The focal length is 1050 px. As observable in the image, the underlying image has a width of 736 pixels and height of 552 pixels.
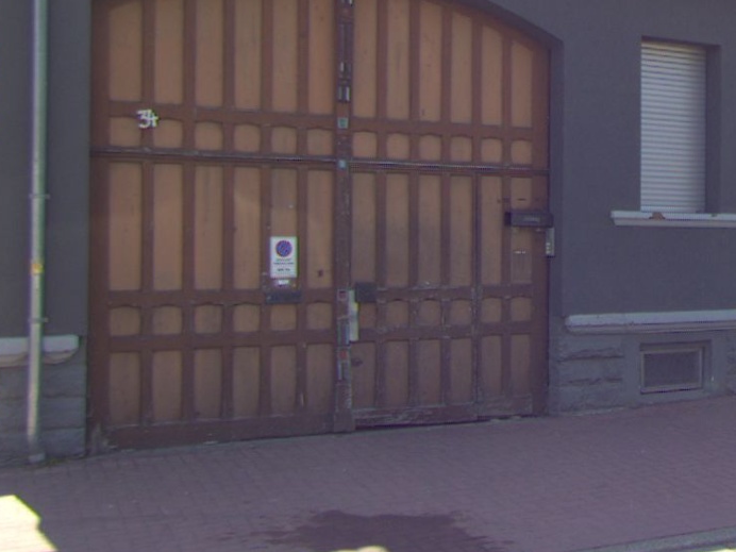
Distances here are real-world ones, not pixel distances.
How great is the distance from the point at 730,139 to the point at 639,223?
1303mm

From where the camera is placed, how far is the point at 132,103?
7910 mm

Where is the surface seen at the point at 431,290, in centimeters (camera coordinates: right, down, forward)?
(53, 12, 868)

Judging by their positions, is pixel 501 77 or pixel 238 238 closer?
pixel 238 238

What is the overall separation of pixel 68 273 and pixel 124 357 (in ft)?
2.49

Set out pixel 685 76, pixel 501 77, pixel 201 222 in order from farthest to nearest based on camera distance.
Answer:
1. pixel 685 76
2. pixel 501 77
3. pixel 201 222

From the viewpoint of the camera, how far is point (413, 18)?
28.0 feet

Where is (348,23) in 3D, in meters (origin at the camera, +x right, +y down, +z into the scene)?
(-0.14, -1.91, 8.41)

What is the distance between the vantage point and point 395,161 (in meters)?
8.53

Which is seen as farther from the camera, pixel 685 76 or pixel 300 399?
pixel 685 76

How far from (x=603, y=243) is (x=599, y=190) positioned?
0.43 m

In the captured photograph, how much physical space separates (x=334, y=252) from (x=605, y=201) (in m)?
2.35

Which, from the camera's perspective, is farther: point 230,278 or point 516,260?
point 516,260

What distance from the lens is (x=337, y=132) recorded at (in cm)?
833

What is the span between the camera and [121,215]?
7.95m

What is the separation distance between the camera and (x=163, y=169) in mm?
8050

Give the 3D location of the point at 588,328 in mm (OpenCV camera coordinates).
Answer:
(1886, 439, 8898)

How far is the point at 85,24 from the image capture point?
7828mm

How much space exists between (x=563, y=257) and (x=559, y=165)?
0.76 m

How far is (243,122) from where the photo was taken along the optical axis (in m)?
8.17

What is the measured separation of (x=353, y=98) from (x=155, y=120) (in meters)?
1.47

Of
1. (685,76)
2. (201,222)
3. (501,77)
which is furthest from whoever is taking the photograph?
(685,76)

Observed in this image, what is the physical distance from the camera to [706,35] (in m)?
9.15
